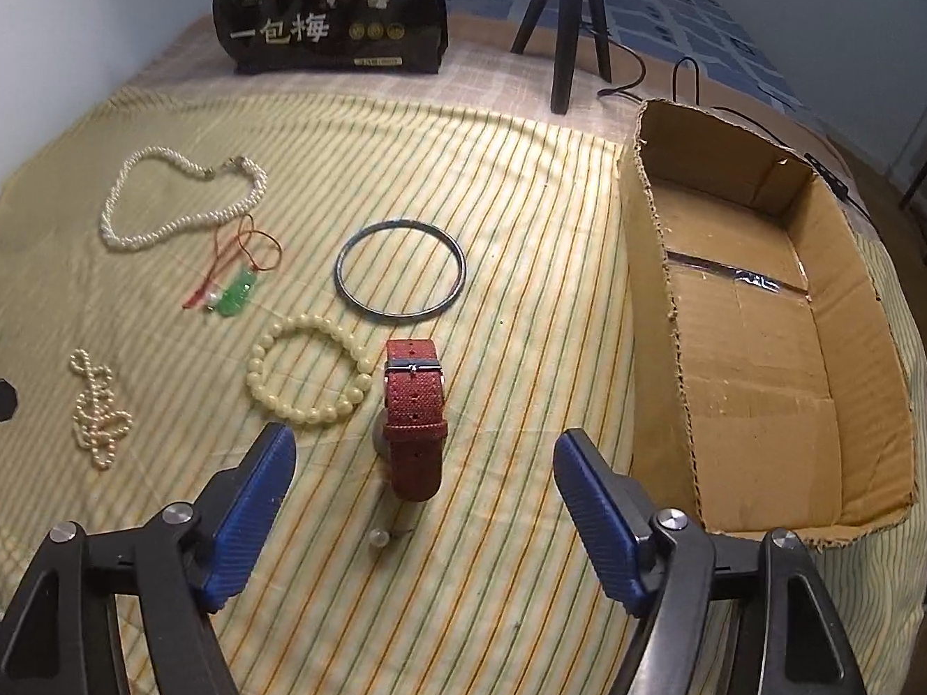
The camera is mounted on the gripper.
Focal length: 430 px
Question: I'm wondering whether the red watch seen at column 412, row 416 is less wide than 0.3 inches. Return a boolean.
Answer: false

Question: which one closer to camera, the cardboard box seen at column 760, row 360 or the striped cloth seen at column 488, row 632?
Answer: striped cloth

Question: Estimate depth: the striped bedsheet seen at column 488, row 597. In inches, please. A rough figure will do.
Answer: 6

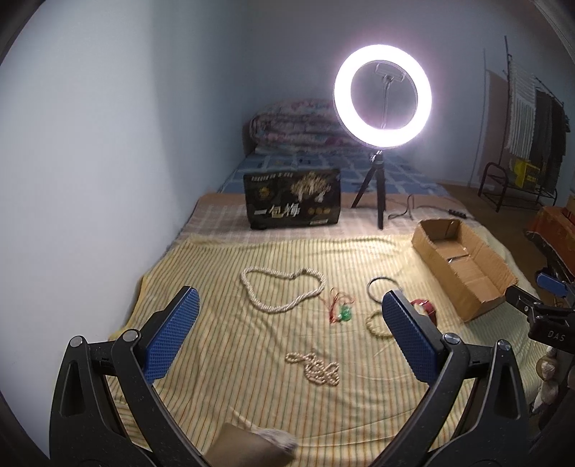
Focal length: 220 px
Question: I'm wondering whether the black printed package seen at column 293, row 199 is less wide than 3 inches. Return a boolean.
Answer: false

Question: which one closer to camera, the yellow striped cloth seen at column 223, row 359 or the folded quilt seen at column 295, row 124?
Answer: yellow striped cloth

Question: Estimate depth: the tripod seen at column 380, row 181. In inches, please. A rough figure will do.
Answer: 21

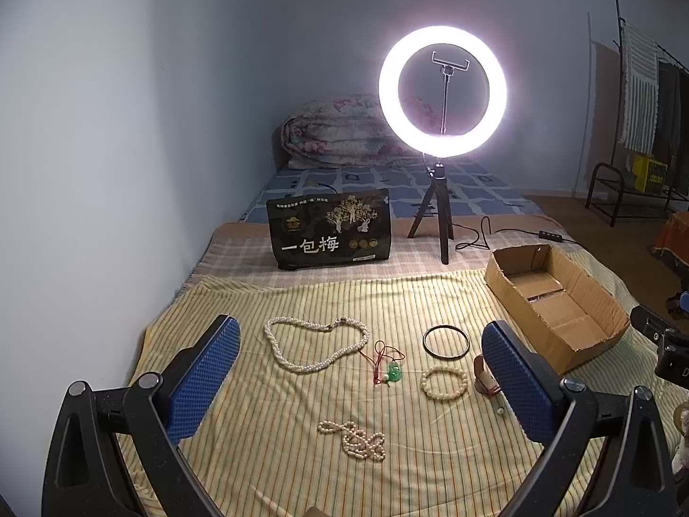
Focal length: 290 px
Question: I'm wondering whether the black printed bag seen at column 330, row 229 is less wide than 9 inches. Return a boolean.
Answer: true

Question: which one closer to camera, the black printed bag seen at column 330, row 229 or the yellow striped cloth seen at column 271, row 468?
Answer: yellow striped cloth

